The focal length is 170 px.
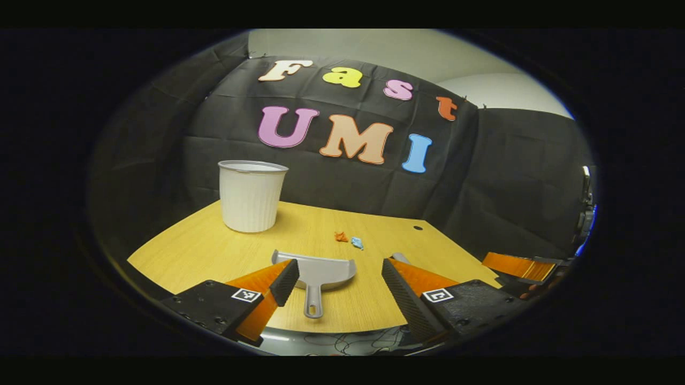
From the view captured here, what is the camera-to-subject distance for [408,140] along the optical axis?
726 millimetres

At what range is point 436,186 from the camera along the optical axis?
0.789 metres

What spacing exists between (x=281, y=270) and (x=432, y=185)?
846mm

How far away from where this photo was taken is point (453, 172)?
782 mm

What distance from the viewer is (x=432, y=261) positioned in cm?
44.2

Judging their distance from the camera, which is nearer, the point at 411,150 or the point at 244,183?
the point at 244,183

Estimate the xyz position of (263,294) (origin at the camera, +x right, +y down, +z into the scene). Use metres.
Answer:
(-0.045, 0.064, 0.075)

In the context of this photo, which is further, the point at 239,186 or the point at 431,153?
the point at 431,153

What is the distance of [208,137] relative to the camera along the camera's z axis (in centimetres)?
62.0

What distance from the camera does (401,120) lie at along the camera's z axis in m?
0.703

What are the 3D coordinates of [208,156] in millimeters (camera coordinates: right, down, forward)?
(-661, -221, 639)

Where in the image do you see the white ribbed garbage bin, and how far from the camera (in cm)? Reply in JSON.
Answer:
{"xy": [252, 198], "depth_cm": 39.6}

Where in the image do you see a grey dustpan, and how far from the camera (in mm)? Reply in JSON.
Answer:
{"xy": [321, 270], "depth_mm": 336}

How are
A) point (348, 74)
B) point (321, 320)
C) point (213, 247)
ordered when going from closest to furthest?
point (321, 320)
point (213, 247)
point (348, 74)

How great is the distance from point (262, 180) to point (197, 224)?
27.6cm

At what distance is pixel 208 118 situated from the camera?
1.961 ft

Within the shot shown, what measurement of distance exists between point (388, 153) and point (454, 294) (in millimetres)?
741

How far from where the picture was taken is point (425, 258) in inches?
18.25

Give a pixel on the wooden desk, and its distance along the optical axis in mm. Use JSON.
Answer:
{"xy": [213, 251], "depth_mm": 294}

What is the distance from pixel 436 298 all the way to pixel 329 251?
1.303 ft
